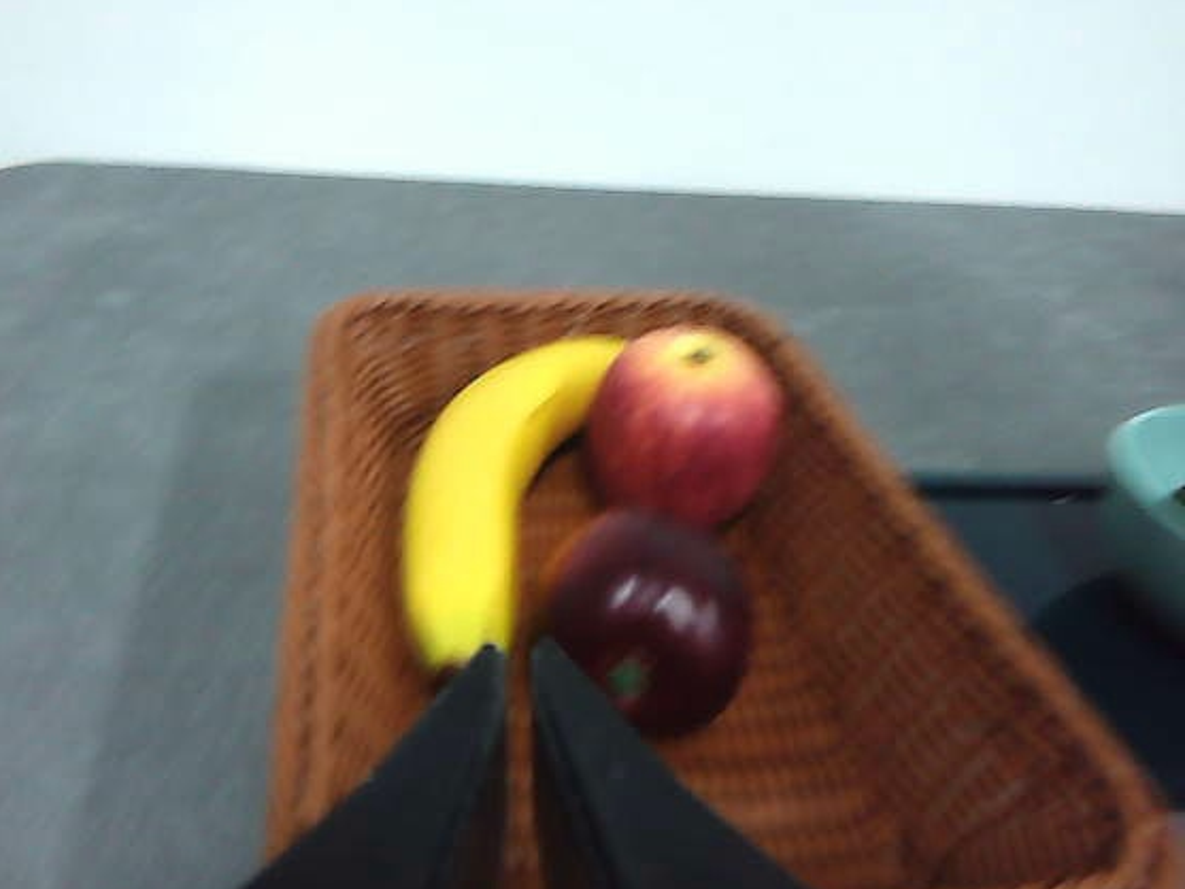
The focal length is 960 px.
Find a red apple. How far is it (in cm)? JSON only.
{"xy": [681, 422], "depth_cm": 32.9}
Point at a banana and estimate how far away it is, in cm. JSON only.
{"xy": [473, 490], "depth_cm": 31.6}
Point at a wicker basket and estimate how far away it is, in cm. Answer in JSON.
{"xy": [886, 673], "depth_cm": 28.7}
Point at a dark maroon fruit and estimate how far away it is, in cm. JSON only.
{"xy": [649, 613], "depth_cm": 25.9}
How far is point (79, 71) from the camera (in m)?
0.64
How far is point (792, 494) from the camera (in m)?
0.35
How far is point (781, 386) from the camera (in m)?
0.38
